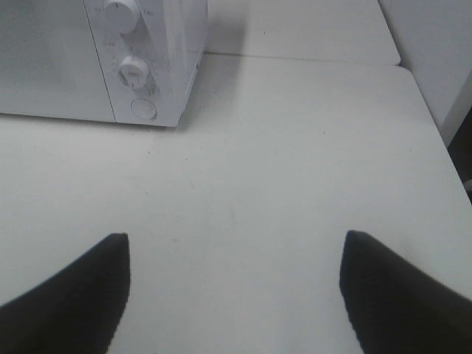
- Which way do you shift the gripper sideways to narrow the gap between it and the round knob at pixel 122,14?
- Left
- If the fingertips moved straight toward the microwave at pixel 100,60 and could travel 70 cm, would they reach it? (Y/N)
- Y
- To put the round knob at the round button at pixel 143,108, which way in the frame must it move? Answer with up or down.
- Down
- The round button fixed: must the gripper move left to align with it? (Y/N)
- Y
